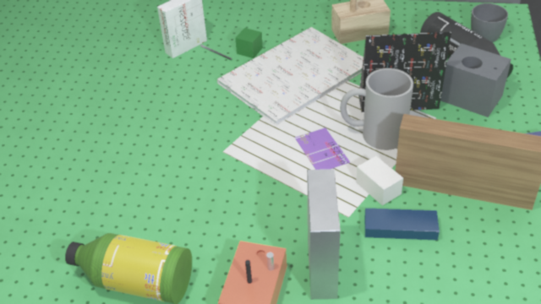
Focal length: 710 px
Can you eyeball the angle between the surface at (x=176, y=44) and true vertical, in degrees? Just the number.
0

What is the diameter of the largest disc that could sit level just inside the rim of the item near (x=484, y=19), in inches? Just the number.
2.3

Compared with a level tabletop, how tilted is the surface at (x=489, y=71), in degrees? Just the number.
0

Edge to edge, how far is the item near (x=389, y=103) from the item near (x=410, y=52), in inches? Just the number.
0.9

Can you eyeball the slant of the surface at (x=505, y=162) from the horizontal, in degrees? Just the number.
90

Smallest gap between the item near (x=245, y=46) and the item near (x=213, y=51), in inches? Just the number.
0.7

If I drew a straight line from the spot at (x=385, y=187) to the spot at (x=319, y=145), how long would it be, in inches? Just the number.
6.0

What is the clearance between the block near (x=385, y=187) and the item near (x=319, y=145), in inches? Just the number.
1.5

